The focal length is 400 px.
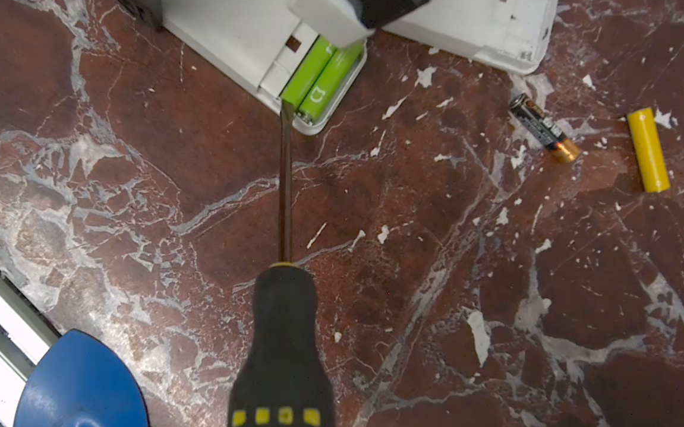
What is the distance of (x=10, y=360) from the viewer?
0.544 feet

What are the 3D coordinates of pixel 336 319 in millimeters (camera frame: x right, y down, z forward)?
(-4, 52, 209)

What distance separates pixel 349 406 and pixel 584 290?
5.71 inches

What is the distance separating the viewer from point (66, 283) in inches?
6.87

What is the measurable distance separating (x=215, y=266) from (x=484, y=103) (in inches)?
6.54

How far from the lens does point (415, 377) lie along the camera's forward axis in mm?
219

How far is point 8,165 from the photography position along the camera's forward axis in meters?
0.170

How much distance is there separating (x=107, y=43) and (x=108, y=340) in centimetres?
13.7

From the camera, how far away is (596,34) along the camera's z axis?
25.8 cm

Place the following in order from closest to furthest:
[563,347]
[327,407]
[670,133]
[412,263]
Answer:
[327,407] → [412,263] → [563,347] → [670,133]

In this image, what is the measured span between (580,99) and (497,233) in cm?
8.6

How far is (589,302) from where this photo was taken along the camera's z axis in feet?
0.815

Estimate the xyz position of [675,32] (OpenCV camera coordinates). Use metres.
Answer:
(0.186, -0.095, 0.271)

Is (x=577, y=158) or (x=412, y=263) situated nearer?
(x=412, y=263)

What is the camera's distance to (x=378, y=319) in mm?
215

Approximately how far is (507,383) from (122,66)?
0.836 ft

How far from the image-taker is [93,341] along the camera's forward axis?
0.573 feet

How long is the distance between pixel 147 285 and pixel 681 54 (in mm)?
321

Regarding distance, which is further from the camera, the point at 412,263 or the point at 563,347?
the point at 563,347

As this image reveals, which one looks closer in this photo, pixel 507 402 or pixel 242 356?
pixel 242 356

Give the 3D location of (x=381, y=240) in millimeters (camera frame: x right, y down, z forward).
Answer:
(19, 14, 218)

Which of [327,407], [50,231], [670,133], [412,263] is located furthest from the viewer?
[670,133]

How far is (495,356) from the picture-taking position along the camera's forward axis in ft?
0.761
